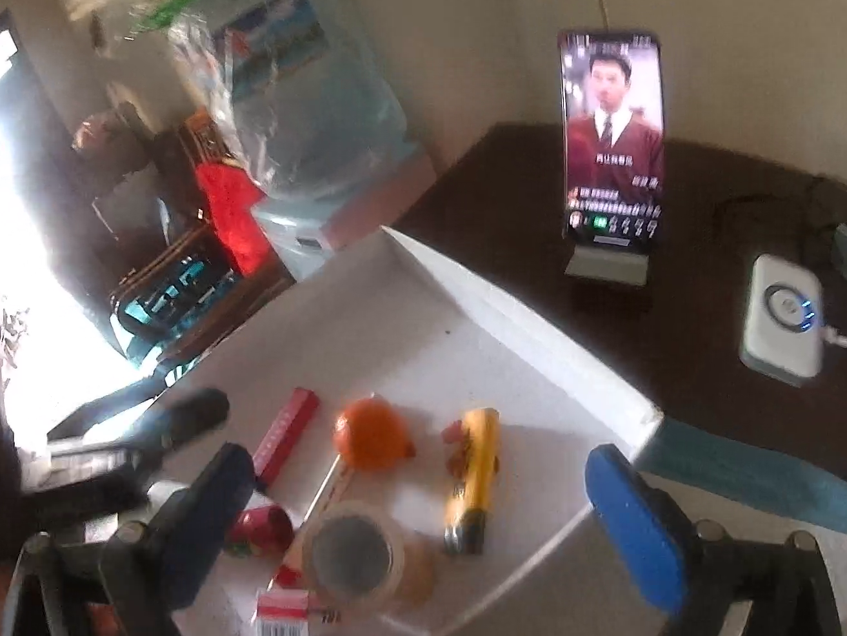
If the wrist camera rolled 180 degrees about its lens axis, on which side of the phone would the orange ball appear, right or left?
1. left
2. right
2.
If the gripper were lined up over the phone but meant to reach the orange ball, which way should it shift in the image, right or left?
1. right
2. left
2.
